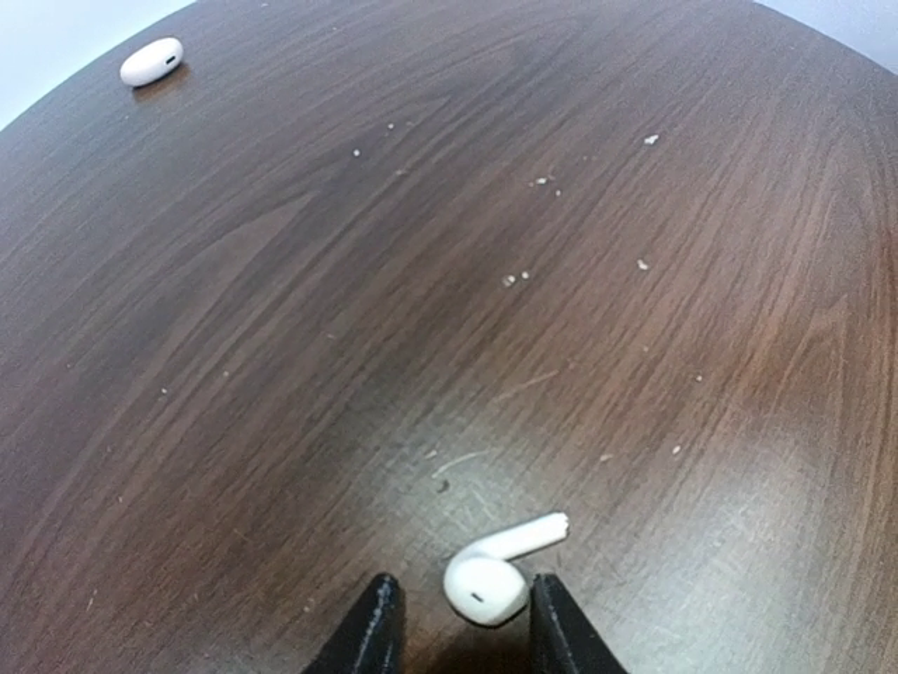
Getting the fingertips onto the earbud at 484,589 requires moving 0.4 cm to the right, 0.3 cm up and 0.0 cm back.
